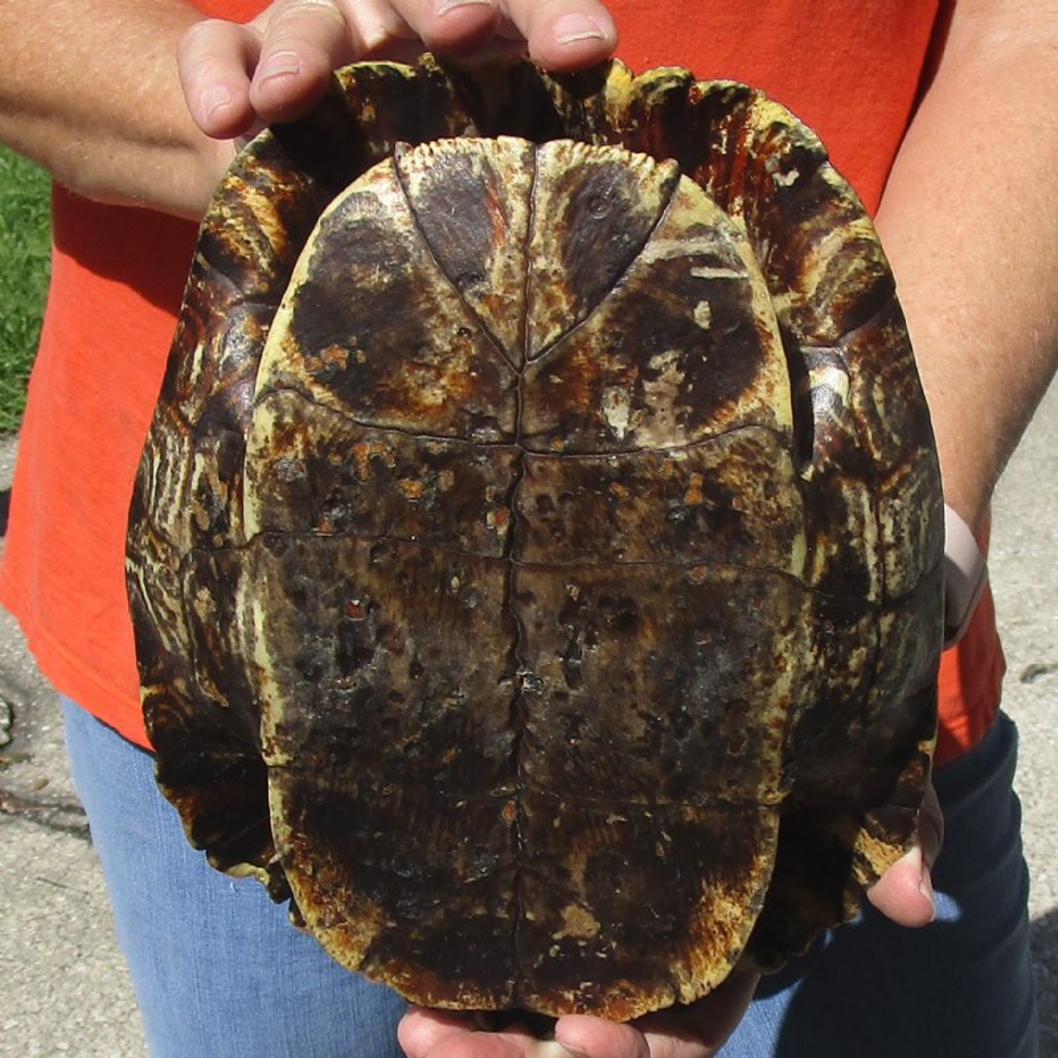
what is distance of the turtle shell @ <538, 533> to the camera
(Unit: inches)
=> 22.4
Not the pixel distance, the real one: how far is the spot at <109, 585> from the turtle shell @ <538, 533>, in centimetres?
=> 24.3
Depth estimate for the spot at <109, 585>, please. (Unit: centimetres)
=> 75.7
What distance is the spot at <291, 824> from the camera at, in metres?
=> 0.601
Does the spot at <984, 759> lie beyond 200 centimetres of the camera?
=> No
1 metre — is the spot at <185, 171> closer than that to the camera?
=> Yes
